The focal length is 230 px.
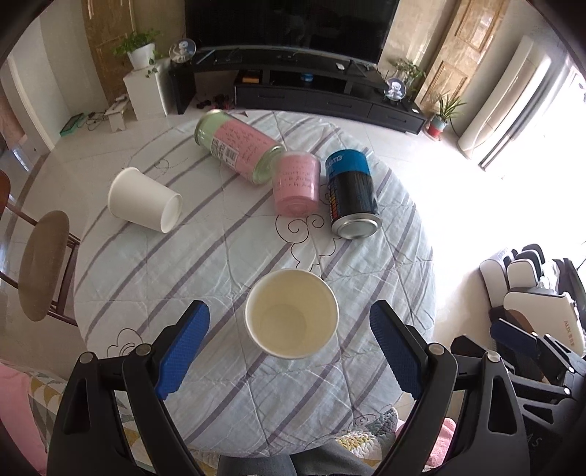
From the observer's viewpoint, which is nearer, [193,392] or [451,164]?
[193,392]

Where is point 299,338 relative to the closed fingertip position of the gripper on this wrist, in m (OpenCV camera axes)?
(0.013, 0.073, 0.102)

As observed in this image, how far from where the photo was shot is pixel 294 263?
0.273 m

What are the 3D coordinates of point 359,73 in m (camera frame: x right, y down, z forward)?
(0.530, -1.236, 1.269)

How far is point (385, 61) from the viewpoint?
1323mm

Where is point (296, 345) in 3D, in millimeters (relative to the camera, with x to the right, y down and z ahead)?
(9, 114, 229)

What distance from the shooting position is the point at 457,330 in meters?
0.963

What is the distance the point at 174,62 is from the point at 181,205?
1621 millimetres

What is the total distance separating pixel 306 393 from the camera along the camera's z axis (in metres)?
0.207

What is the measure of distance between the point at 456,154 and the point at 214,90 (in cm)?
241.2

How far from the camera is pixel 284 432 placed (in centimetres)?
18.5

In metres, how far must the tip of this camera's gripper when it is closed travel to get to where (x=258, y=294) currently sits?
0.058

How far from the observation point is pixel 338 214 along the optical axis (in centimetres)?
26.1

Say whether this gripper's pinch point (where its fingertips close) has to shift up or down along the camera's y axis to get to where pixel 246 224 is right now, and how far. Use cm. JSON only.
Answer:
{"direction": "up", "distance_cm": 5.6}

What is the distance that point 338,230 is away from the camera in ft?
0.887

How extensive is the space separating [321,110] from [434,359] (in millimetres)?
1783

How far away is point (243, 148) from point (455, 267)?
1446 millimetres

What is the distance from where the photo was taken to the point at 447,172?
5.009 feet

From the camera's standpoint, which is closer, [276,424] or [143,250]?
[276,424]

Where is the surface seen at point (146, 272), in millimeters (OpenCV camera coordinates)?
(-177, 39, 242)

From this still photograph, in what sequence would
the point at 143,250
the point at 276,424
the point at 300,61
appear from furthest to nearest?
the point at 300,61
the point at 143,250
the point at 276,424

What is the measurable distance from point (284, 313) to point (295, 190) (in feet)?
0.459

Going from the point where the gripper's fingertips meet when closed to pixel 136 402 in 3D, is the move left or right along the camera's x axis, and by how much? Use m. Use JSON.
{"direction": "left", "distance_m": 0.045}

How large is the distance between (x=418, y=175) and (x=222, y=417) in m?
1.756

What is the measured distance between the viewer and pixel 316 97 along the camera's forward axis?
1395mm

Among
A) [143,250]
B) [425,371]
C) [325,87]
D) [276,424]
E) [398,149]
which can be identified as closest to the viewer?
[425,371]

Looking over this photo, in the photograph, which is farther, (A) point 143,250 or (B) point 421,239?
(B) point 421,239
